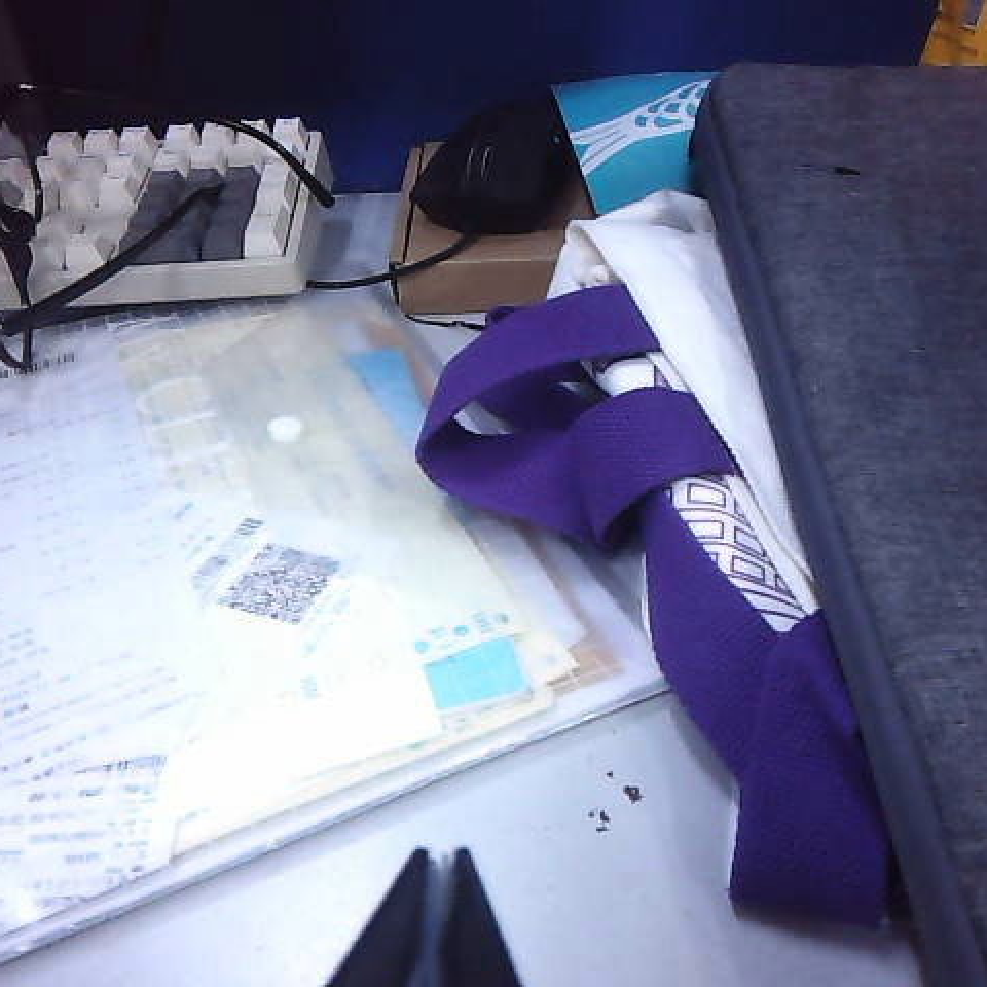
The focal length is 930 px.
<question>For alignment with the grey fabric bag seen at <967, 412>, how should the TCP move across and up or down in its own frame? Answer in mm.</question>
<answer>right: 122 millimetres; down: 30 millimetres</answer>
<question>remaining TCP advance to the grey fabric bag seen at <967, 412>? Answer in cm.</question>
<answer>16.3 centimetres</answer>
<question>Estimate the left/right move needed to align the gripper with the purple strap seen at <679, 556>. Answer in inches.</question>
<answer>right: 1.8 inches</answer>
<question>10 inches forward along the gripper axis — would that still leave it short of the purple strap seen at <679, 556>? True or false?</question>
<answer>false</answer>
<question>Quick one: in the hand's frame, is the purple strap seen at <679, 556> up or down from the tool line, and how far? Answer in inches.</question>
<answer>down: 2.5 inches</answer>
